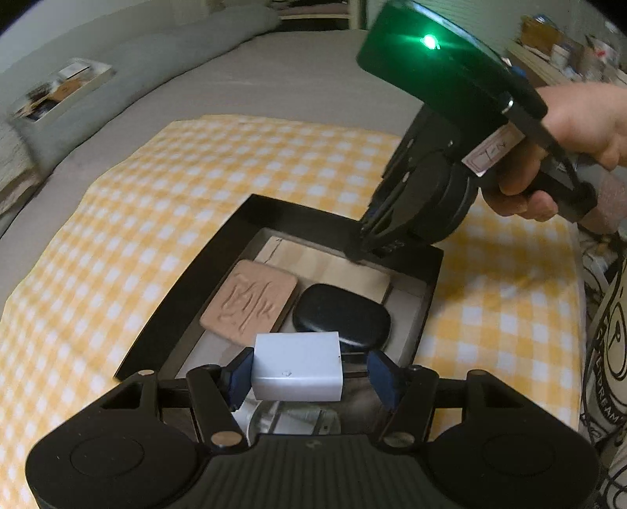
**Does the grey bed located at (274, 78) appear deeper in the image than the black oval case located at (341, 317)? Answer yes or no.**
yes

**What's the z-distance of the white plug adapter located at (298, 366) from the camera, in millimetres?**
That's 133 mm.

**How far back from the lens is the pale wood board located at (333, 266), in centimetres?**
Looks like 26.5 cm.

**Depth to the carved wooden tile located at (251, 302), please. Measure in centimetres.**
24.8 cm from the camera.

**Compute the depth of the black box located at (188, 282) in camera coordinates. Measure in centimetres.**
Somewhere near 22.0 cm.

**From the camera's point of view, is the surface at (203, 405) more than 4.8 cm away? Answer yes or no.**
yes

